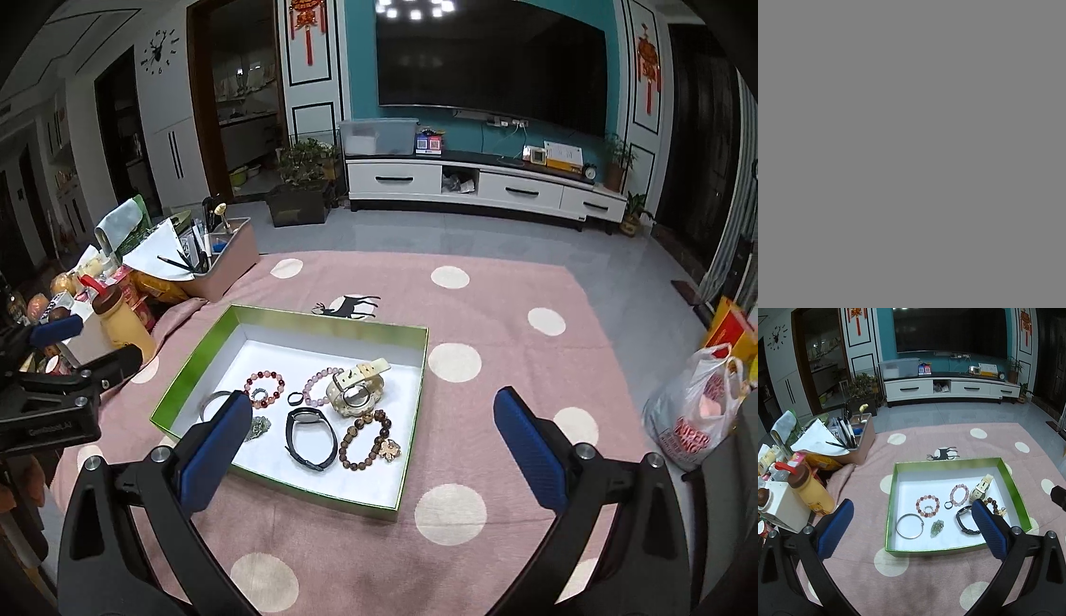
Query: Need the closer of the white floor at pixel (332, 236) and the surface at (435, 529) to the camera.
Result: surface at (435, 529)
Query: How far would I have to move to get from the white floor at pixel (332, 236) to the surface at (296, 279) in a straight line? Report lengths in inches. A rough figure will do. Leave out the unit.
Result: 46
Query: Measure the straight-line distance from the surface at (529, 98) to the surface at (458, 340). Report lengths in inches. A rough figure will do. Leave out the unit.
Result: 77
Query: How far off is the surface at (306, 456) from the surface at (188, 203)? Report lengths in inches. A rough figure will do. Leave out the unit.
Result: 118
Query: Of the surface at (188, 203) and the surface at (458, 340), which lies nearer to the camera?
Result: surface at (458, 340)
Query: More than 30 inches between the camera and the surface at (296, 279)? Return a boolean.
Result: False
